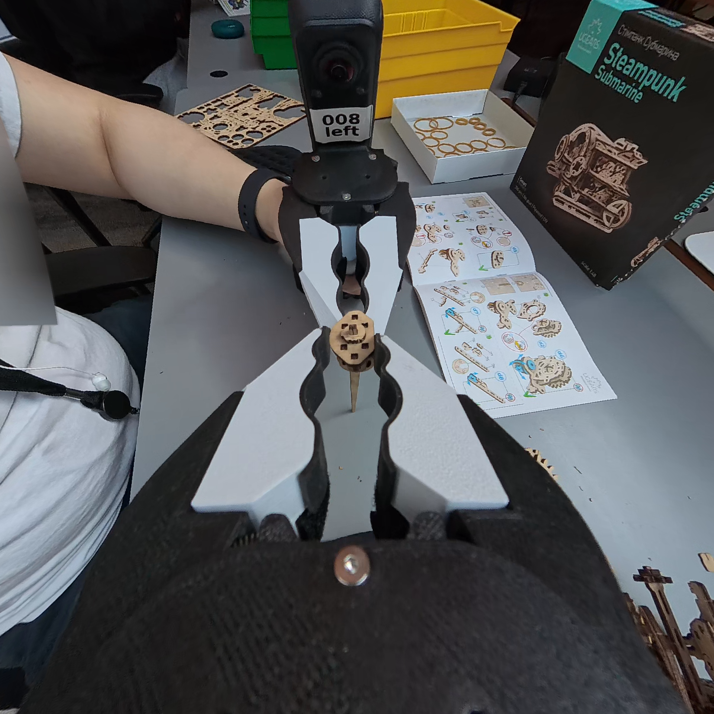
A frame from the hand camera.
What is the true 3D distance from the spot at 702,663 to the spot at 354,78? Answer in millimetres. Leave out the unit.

394

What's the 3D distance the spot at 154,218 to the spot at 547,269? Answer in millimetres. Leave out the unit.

1750

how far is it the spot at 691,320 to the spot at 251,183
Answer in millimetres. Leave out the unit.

460

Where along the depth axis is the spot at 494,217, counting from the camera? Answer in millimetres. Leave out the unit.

368

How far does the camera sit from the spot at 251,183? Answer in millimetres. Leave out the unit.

292

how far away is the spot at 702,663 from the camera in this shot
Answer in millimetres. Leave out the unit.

179

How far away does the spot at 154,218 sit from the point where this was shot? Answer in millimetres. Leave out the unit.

1465

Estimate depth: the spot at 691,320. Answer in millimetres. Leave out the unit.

303

